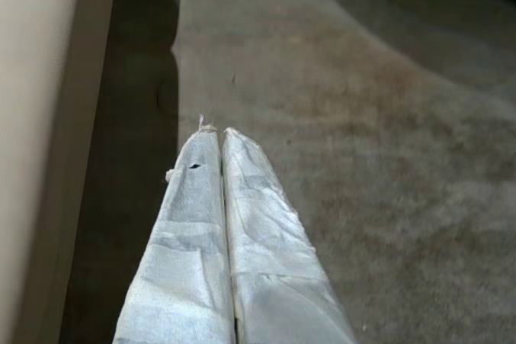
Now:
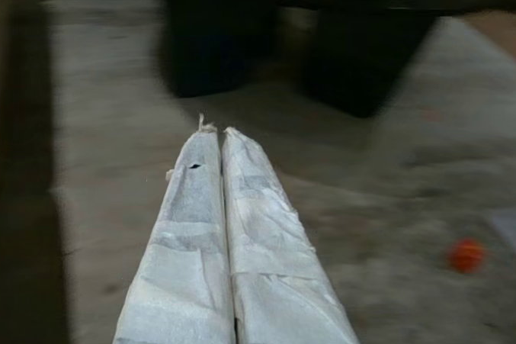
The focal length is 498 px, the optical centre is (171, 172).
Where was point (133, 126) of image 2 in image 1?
out of view
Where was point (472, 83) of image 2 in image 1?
out of view
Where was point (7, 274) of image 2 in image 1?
[118, 130]
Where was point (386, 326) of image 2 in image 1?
[504, 255]
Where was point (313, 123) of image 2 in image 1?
[473, 14]
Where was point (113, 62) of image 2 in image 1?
out of view
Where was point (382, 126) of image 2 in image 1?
out of view
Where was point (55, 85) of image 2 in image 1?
out of view
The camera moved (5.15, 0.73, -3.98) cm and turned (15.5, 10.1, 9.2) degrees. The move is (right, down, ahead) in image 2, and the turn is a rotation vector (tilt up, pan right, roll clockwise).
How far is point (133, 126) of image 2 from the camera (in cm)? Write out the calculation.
Same point in image 1: out of view, so can't triangulate
Depth ≈ 121.8 cm
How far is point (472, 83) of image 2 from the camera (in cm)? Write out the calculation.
Same point in image 1: out of view, so can't triangulate
Depth ≈ 153.5 cm
